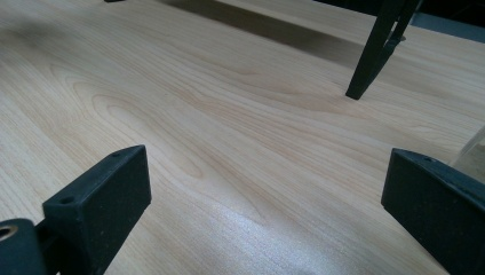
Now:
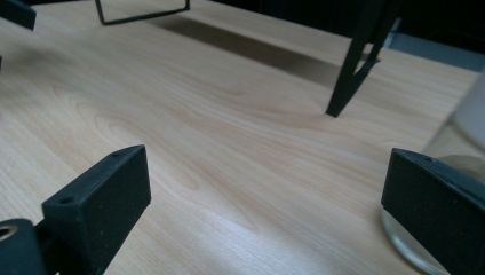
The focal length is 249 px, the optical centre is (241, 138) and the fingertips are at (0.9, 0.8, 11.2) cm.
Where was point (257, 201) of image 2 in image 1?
[269, 194]
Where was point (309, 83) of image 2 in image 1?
[327, 62]
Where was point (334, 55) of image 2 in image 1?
[355, 33]
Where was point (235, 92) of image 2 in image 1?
[245, 71]
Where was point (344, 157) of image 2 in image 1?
[367, 145]
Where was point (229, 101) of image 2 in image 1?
[238, 81]
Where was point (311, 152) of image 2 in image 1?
[329, 140]
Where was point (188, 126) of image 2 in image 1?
[193, 108]
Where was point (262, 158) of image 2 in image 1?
[274, 145]
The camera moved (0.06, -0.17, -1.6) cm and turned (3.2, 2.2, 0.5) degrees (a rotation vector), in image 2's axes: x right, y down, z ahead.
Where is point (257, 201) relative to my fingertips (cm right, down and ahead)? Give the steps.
In image 1: (269, 194)
Lens distortion: small
With the camera's turn undone = (269, 194) rotated by (-3.2, -2.2, -0.5) degrees = (260, 208)
Disparity in y = 208 − 201 = 7 px, too small to triangulate
Depth ≈ 12.6 cm
Right of the camera = (x − centre x) × depth / focal length = (257 − 241) × 12.6 / 249 = 0.8 cm
Down from the camera = (y − centre y) × depth / focal length = (201 − 138) × 12.6 / 249 = 3.2 cm
Offset = (right, down, depth) − fingertips = (0.8, 3.2, 12.6) − (0.9, 0.8, 11.2) = (-0.1, 2.4, 1.4) cm
Is that point where the fingertips would close? no
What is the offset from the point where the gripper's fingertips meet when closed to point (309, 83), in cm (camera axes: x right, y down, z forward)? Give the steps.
In image 1: (327, 62)
Lens distortion: small
With the camera's turn undone = (327, 62) rotated by (-3.2, -2.2, -0.5) degrees = (315, 77)
Disparity in x = 315 − 309 = 6 px, too small to triangulate
Depth ≈ 23.5 cm
Right of the camera = (x − centre x) × depth / focal length = (309 − 241) × 23.5 / 249 = 6.4 cm
Down from the camera = (y − centre y) × depth / focal length = (83 − 138) × 23.5 / 249 = -5.2 cm
Offset = (right, down, depth) − fingertips = (6.4, -5.2, 23.5) − (0.9, 0.8, 11.2) = (5.5, -6.0, 12.3) cm
Is that point where the fingertips would close? no
